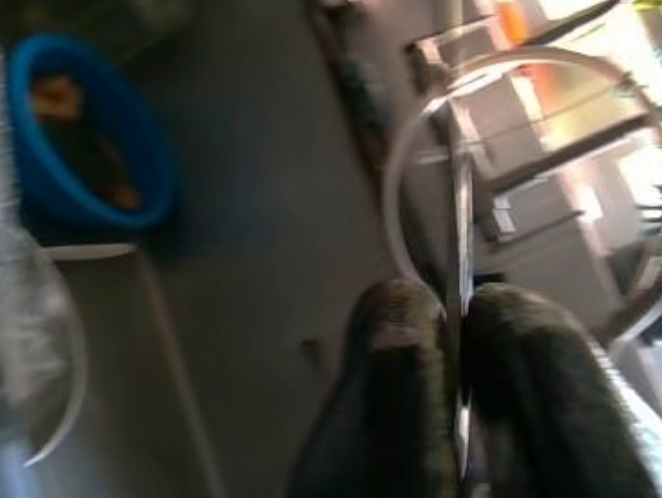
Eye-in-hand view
3D distance between the spot at pixel (503, 102) and the spot at pixel (474, 58): 4.5 centimeters
3D distance between the spot at pixel (635, 24) and the spot at pixel (550, 267): 22.5 centimeters
3D distance between the spot at pixel (152, 138) and the spot at pixel (633, 330): 43.2 centimeters
the spot at pixel (152, 138) depth from viewpoint: 64.0 centimeters
viewer distance to the spot at pixel (635, 24): 60.4 centimeters
